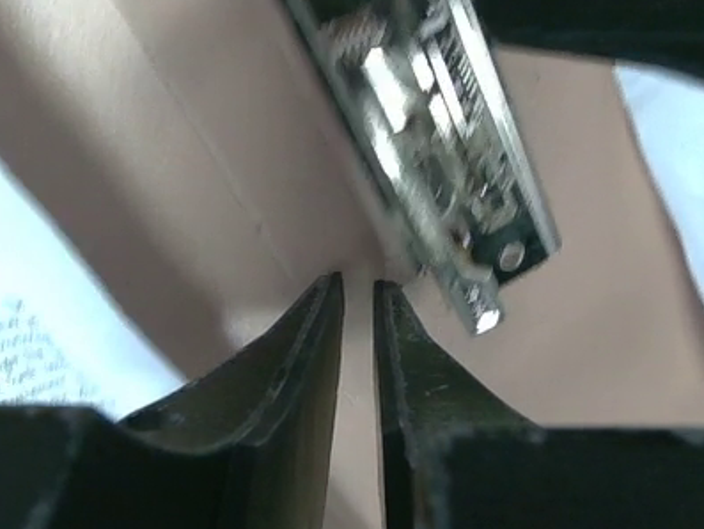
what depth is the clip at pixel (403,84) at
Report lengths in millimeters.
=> 131 millimeters.
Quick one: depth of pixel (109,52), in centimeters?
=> Roughly 12.2 centimeters.
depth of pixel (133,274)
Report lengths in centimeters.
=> That's 14.3 centimeters.
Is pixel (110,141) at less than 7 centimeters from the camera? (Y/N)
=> N.
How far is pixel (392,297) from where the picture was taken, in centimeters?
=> I'd estimate 13.0 centimeters.
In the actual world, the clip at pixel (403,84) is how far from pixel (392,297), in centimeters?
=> approx 4.1 centimeters
